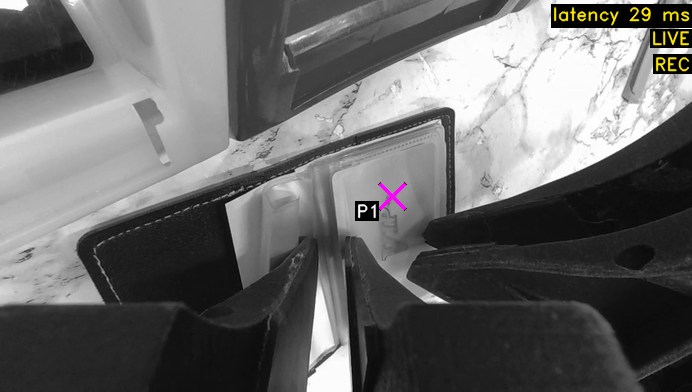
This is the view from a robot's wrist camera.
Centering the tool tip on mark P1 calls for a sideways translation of 2.7 cm right.
